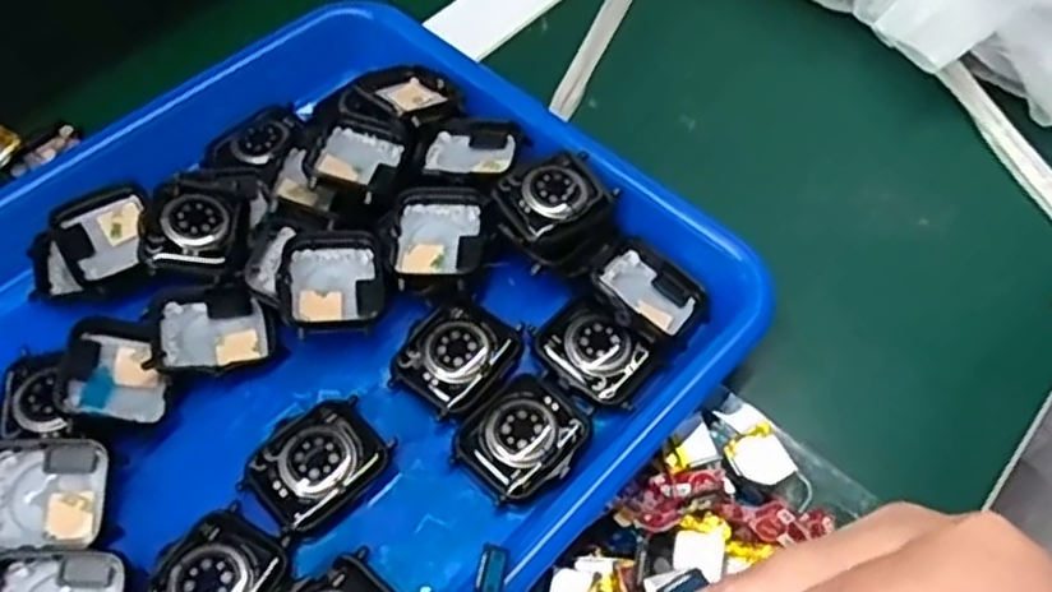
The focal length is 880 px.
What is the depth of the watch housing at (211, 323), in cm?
32.4
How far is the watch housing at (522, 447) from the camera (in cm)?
30.5
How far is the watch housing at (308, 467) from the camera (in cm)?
29.6
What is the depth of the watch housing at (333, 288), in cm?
32.6
